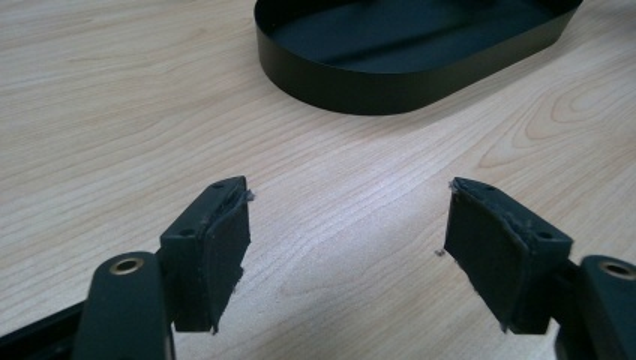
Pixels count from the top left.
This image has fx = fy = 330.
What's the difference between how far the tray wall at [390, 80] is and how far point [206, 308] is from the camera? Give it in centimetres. The extra depth of the tray wall at [390, 80] over point [206, 308] is 11.6 centimetres.
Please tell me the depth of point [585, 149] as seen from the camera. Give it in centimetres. Measured from the camera, point [585, 149] is 19.4 centimetres away.
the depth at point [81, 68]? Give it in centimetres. The camera sees point [81, 68] at a depth of 22.6 centimetres.
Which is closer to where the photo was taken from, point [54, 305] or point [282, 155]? Comparing how far point [54, 305] and point [282, 155] are from the camera, the nearer is point [54, 305].
